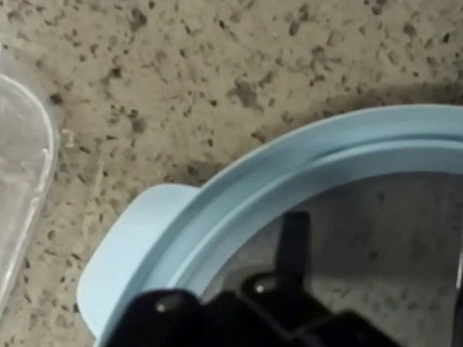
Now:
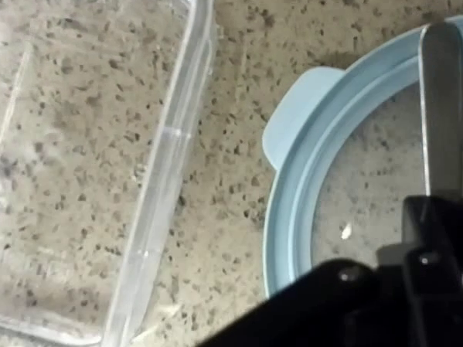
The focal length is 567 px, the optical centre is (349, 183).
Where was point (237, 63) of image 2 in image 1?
[89, 182]
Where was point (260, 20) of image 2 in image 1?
[126, 124]
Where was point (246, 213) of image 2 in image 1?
out of view
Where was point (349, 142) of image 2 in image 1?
hidden
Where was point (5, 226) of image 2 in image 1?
out of view
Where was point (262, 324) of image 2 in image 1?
on the gripper
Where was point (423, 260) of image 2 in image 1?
on the gripper
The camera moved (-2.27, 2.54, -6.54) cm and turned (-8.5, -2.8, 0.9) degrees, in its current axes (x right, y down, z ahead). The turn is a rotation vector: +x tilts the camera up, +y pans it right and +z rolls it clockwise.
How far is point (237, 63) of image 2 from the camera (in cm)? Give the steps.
Match in image 1: (89, 182)
Lens distortion: small
With the camera's turn undone = (89, 182) rotated by (8.5, 2.8, -0.9) degrees = (119, 102)
Shift in x = 119 - 237 = -118 px
Pixels from centre = 119 - 349 = -230 px
Depth = (focal length * move right - pixels from centre * move ahead) / shift = (567 * (-2.27) - (-230) * (-6.54)) / (-118) = (-1287.09 - 1504.2) / (-118) = -2791.29 / (-118) = 23.7 cm
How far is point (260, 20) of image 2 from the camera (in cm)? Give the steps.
Match in image 1: (126, 124)
Lens distortion: small
With the camera's turn undone = (126, 124) rotated by (8.5, 2.8, -0.9) degrees = (151, 42)
Shift in x = 151 - 260 = -109 px
Pixels from centre = 151 - 349 = -198 px
Depth = (focal length * move right - pixels from centre * move ahead) / shift = (567 * (-2.27) - (-198) * (-6.54)) / (-109) = (-1287.09 - 1294.92) / (-109) = -2582.01 / (-109) = 23.7 cm
